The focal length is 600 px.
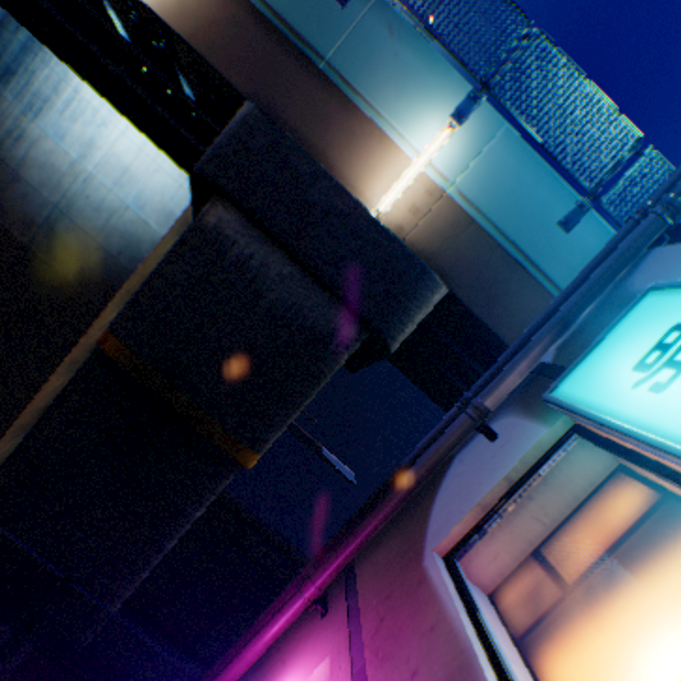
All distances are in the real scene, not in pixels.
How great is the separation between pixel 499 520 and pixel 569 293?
8.32 feet

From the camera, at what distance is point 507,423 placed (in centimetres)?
593

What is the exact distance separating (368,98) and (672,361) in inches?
301

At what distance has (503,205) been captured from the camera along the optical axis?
10547 mm

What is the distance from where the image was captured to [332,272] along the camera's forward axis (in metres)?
9.73

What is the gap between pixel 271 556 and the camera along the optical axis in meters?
21.9

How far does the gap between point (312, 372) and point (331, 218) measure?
2.42m

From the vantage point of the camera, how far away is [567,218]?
10.6 m

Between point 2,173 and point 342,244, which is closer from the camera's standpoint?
point 342,244

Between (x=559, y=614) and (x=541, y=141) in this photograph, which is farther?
(x=541, y=141)

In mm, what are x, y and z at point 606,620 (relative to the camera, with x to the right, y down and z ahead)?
(1754, 1846, 3739)

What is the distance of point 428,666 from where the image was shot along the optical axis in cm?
376

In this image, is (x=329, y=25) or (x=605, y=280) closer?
(x=605, y=280)

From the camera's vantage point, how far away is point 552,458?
5.00 meters

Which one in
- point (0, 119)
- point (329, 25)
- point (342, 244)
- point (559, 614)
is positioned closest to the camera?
point (559, 614)

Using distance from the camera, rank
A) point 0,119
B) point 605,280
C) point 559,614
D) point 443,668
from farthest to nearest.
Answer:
point 0,119 > point 605,280 > point 559,614 > point 443,668

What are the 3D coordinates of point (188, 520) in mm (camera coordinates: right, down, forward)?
(-2661, 3176, 10090)

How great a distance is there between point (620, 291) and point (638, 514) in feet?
8.57

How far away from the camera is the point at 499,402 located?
5968 millimetres

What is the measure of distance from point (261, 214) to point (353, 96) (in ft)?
8.38

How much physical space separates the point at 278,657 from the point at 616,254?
5.37 metres

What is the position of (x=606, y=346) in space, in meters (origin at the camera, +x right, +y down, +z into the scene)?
(2.26, 0.08, 5.18)

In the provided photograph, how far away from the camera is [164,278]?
386 inches
